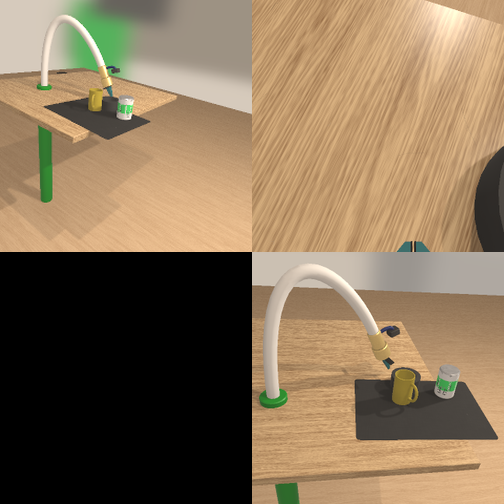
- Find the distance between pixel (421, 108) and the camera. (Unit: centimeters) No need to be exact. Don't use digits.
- nineteen centimetres
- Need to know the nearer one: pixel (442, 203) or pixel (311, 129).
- pixel (442, 203)
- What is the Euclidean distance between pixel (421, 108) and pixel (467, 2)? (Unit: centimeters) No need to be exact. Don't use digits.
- one hundred forty-one centimetres
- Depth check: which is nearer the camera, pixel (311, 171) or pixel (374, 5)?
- pixel (311, 171)
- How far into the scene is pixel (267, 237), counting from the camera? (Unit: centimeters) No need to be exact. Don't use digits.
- seventeen centimetres
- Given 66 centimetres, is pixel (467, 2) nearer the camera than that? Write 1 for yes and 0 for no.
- 0
